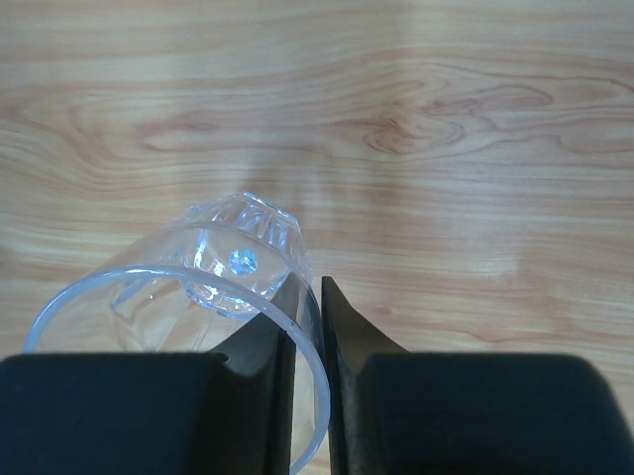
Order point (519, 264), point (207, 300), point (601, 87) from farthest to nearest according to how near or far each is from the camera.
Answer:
point (207, 300) → point (519, 264) → point (601, 87)

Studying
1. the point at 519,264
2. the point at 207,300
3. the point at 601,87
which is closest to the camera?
the point at 601,87

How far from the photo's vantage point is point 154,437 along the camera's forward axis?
3.0 centimetres

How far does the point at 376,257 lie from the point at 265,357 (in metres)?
0.144

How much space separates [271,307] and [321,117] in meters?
0.112

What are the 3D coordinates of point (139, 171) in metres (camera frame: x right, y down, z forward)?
(-0.101, -0.037, 0.222)

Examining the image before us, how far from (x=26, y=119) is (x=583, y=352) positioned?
13.55 inches

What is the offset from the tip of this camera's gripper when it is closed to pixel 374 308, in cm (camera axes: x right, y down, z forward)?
(3.7, 2.1, 7.2)

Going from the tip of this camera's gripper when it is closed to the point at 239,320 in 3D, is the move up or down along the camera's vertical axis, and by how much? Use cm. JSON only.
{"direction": "down", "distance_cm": 2.7}

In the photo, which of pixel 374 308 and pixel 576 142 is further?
pixel 374 308

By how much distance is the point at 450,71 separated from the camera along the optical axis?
16.9 centimetres

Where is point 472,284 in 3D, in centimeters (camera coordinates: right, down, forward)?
(8.5, 2.6, 20.3)

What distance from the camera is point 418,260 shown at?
8.06 inches

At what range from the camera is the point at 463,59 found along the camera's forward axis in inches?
6.55

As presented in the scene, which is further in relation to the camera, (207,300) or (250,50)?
(207,300)

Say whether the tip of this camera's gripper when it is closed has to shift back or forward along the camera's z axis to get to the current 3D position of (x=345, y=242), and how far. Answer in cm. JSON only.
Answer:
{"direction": "forward", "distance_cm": 6.1}

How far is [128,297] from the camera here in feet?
0.737

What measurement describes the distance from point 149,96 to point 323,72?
0.096 m

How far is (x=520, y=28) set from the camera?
0.158m

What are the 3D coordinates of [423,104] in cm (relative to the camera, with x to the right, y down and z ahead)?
(5.1, -6.1, 17.6)

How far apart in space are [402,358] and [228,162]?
0.622ft

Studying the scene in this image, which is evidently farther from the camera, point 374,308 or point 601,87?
point 374,308

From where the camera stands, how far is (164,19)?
188 mm

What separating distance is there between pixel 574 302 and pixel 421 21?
157mm

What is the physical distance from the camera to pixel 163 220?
0.758ft

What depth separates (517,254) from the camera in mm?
192

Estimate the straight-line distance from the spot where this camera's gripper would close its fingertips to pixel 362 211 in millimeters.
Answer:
68
